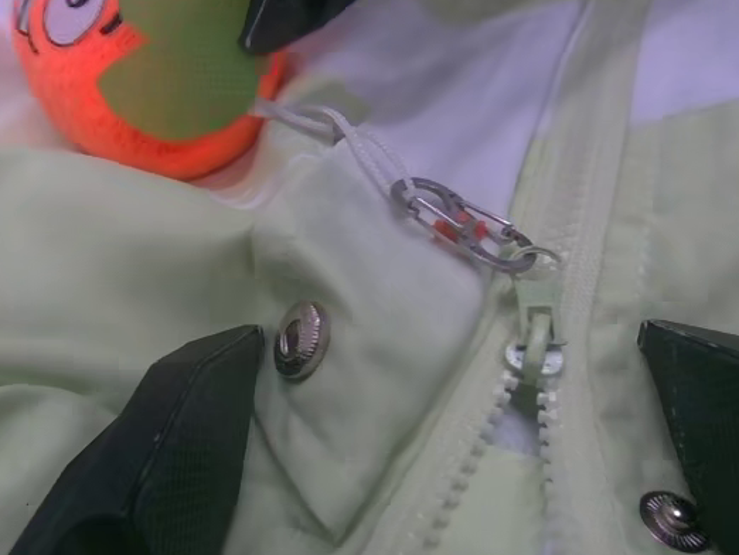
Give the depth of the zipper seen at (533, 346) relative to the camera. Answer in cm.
9.4 cm
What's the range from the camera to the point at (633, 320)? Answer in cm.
9.9 cm
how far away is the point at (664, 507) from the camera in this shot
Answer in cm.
8.2 cm
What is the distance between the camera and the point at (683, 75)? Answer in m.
0.127 m
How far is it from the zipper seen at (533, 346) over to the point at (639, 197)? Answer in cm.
4.3 cm
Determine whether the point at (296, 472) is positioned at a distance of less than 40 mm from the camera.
no
